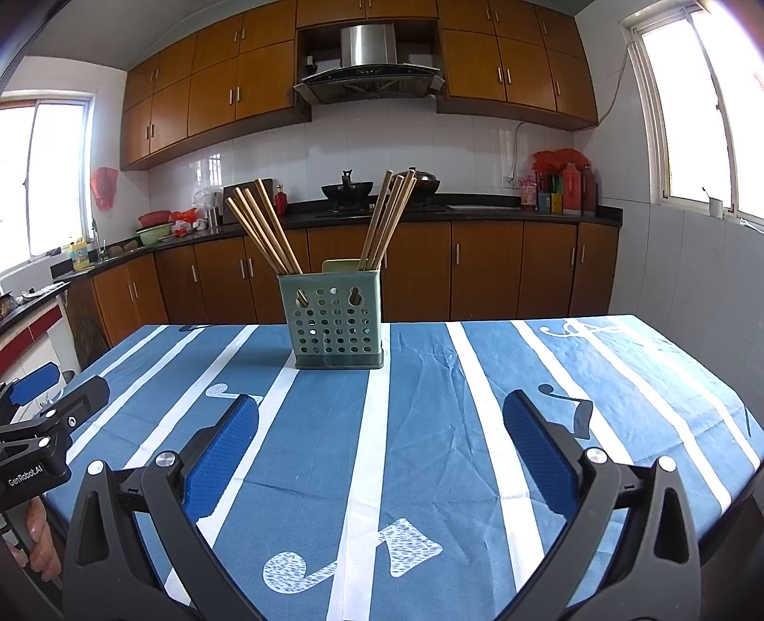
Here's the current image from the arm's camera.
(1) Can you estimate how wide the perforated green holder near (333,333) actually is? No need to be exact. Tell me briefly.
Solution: The perforated green holder near (333,333): about 13cm.
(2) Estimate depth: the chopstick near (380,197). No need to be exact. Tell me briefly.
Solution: Estimated at 30cm.
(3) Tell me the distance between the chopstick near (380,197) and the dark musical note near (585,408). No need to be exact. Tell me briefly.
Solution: Roughly 35cm in a straight line.
